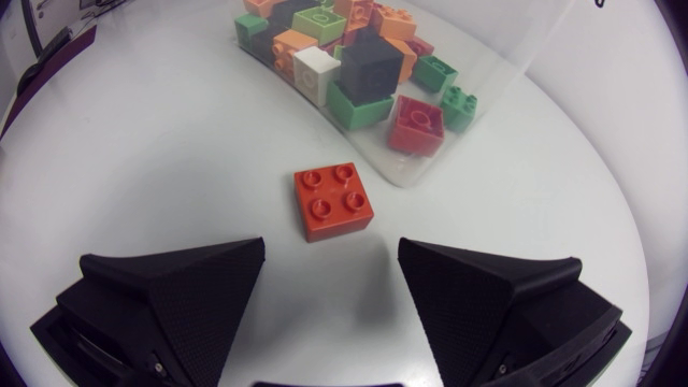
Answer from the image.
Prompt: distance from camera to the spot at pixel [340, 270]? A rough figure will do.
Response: 116 mm

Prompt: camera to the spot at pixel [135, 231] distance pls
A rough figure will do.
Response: 107 mm

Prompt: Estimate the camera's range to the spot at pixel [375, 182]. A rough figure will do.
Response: 146 mm

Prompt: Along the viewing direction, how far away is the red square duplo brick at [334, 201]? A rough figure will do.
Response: 114 mm

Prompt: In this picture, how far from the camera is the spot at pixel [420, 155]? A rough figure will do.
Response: 117 mm

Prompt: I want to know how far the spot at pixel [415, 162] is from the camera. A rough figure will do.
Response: 122 mm

